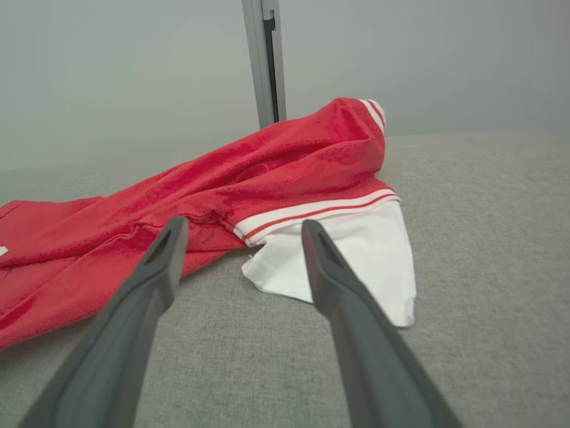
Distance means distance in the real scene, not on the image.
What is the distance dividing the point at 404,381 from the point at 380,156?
9.35 inches

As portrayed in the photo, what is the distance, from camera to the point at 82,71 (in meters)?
0.609

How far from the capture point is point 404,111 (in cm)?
63.6

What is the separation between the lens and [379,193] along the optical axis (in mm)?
269

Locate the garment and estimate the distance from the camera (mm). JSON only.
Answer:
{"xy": [202, 196], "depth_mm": 224}

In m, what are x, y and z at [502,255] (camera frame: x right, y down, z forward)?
(0.155, 0.030, 0.224)

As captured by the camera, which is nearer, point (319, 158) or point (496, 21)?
point (319, 158)

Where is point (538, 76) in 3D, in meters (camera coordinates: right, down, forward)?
(0.473, -0.256, 0.575)

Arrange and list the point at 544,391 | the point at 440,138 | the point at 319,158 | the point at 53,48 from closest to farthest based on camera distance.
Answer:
the point at 544,391, the point at 319,158, the point at 440,138, the point at 53,48

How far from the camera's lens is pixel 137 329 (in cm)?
6.3

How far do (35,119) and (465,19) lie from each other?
1.004 metres

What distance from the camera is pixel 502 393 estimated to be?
0.158m

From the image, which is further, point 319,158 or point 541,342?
point 319,158

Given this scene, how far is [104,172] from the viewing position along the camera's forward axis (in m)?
0.394

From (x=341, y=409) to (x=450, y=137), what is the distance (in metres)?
0.358

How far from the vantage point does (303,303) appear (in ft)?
0.650

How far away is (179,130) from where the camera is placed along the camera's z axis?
690mm

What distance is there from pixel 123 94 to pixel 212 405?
0.711 metres
